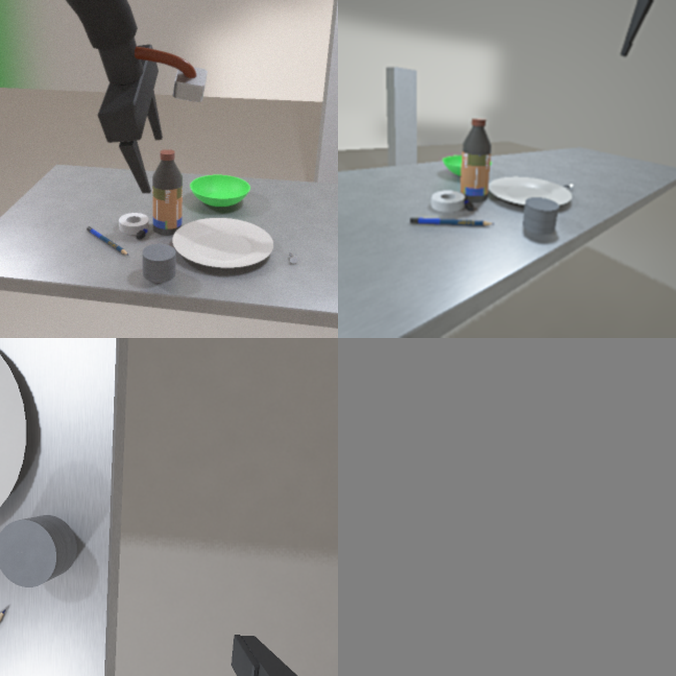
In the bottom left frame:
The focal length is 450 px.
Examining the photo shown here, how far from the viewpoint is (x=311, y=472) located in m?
1.140

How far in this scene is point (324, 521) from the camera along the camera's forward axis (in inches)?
44.93

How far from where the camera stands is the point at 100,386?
0.390m

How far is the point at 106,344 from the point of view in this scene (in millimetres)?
387

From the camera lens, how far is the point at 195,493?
3.925 feet

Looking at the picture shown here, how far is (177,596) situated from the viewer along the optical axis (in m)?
1.225

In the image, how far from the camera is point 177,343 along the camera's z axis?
117.9 centimetres
